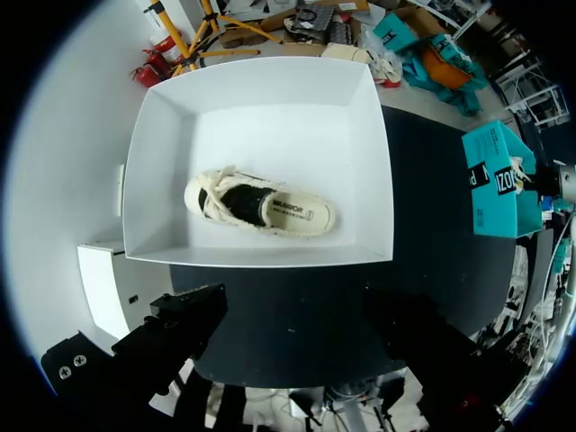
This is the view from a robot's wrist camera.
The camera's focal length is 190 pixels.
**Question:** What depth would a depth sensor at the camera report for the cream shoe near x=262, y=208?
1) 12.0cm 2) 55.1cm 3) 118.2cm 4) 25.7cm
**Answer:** 4

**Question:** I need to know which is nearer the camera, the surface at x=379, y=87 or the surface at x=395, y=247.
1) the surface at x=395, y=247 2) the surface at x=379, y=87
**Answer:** 1

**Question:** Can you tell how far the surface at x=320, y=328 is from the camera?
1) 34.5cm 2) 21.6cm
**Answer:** 1

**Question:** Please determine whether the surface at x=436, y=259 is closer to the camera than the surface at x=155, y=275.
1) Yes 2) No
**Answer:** 1

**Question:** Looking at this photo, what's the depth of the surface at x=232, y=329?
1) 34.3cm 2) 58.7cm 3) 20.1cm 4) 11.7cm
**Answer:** 1

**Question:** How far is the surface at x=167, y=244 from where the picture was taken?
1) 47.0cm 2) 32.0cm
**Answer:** 2

